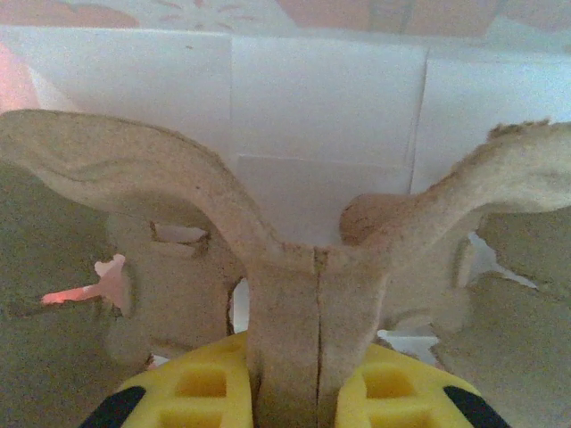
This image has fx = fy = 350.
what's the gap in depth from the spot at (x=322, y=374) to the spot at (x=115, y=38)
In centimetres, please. 5.0 centimeters
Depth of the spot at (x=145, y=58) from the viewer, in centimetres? 11.6 centimeters
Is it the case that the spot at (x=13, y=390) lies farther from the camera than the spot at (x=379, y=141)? no
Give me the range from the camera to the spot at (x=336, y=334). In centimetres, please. 6.3 centimeters
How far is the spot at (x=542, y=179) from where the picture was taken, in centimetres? 6.6 centimeters
